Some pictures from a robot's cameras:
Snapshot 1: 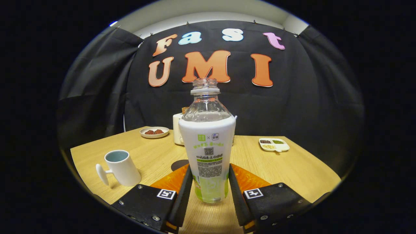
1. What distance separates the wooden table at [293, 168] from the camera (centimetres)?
24.6
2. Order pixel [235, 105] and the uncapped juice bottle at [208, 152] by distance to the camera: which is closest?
uncapped juice bottle at [208, 152]
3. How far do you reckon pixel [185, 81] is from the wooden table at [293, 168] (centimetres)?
83.3
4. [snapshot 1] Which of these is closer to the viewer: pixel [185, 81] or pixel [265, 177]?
pixel [265, 177]
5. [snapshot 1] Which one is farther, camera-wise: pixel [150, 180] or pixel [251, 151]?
pixel [251, 151]
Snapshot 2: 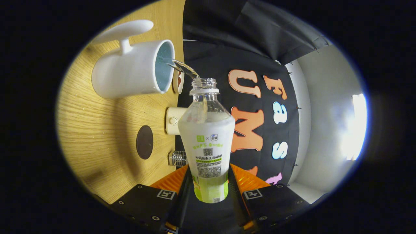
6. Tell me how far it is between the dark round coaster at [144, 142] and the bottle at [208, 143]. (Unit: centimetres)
17.5
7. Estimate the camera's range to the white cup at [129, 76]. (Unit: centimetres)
5.5
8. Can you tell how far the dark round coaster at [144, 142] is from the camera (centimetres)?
19.3
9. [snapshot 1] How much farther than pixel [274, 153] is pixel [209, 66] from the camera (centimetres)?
27.6
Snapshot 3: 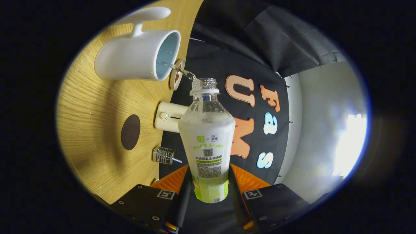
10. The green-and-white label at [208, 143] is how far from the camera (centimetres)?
9.0
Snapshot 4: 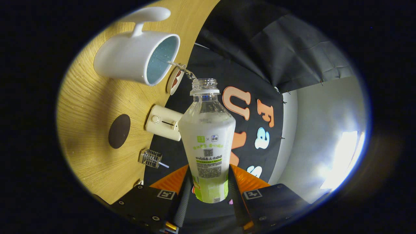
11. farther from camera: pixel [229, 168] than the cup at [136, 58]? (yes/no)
Yes
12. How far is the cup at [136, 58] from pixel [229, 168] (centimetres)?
16.4
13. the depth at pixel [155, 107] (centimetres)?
33.2
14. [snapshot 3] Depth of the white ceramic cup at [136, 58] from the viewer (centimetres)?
4.8
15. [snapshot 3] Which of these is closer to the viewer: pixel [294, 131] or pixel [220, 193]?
pixel [220, 193]
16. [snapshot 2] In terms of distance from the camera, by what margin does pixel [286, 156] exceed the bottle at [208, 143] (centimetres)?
77.5
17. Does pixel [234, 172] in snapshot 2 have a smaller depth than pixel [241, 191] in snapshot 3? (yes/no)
No
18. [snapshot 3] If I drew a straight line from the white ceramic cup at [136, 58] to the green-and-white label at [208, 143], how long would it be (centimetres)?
9.8
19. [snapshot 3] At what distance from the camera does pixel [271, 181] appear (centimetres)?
93.4
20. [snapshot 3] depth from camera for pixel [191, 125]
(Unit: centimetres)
8.7
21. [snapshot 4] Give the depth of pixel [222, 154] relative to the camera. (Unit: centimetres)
9.8
